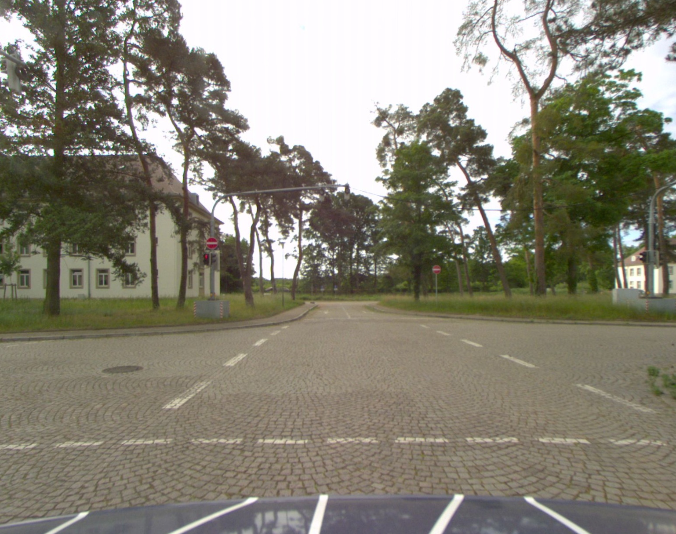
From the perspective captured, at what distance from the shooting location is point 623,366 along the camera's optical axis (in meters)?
8.98

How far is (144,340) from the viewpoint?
1363cm

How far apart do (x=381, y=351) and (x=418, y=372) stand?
275 centimetres

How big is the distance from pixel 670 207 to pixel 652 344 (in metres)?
60.5

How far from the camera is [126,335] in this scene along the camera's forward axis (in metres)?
14.7

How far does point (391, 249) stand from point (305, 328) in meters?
18.7

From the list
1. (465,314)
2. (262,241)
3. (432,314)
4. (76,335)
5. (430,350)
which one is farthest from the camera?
(262,241)

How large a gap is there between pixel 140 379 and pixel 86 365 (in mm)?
2352

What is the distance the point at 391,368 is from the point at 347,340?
4.63 metres

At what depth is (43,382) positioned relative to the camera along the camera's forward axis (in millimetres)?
7247

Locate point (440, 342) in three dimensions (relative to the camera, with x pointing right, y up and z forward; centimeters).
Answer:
(336, -250, 1315)

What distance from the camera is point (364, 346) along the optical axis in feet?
39.0

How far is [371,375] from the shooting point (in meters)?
7.74

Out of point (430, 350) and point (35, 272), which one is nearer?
point (430, 350)

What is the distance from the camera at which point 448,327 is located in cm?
1847

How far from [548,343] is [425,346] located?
13.4 feet

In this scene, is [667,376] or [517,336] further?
[517,336]

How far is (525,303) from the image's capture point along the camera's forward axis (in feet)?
79.2

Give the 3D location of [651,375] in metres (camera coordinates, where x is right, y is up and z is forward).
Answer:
(6.21, -2.17, 8.04)

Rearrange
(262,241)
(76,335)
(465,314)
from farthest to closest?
(262,241)
(465,314)
(76,335)

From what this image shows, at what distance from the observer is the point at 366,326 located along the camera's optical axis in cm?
1883

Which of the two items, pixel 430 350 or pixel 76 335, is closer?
pixel 430 350

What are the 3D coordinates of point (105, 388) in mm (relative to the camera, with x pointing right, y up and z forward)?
(-4113, -2155, 6797)
